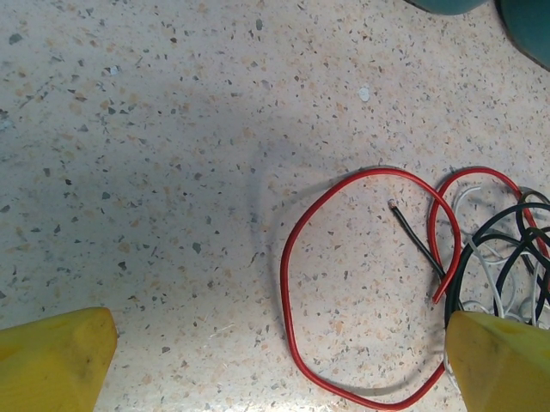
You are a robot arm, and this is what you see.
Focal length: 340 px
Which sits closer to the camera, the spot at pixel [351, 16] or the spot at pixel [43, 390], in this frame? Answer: The spot at pixel [43, 390]
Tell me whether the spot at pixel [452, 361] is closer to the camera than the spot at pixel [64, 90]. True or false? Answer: True
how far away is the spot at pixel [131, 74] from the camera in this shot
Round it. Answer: Around 5 inches
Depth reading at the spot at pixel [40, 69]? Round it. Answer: Around 5 inches
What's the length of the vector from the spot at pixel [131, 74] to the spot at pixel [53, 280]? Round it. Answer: Around 3 inches
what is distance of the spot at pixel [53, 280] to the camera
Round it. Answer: Around 4 inches
